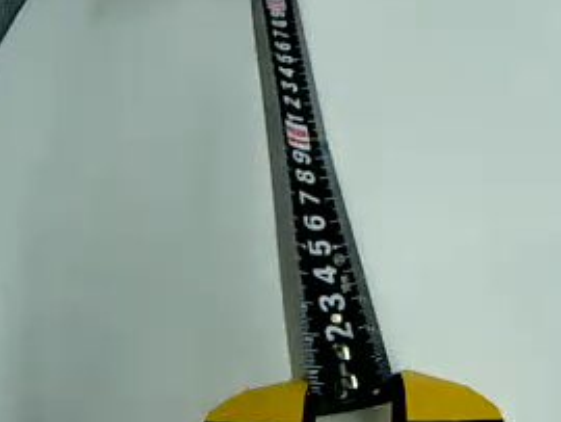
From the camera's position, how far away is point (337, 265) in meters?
0.14

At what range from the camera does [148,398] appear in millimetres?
139

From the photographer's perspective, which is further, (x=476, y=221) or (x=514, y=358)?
(x=476, y=221)

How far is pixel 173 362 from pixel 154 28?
0.19m

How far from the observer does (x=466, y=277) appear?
0.495 ft

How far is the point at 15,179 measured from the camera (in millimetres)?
191

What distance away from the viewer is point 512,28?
8.71 inches

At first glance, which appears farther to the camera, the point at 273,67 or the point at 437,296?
the point at 273,67

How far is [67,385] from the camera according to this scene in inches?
5.59

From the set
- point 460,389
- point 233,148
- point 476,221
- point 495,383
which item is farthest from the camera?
point 233,148

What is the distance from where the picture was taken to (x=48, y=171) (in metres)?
0.19

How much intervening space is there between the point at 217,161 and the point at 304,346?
0.301 ft

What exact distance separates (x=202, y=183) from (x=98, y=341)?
77 millimetres

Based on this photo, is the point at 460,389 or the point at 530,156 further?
the point at 530,156

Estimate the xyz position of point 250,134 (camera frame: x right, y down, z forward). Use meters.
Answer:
(-0.014, -0.034, 0.192)

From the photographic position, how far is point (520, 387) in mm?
128

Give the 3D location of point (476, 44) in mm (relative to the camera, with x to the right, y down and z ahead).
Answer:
(108, -92, 214)

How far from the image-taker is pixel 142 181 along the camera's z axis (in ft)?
0.60

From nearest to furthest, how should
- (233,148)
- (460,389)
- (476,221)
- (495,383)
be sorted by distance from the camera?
(460,389) < (495,383) < (476,221) < (233,148)

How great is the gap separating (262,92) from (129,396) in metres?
0.14

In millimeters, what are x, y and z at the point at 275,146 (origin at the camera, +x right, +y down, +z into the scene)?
(-2, -27, 182)

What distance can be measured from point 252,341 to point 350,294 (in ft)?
0.13

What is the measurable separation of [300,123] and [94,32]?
0.16 m
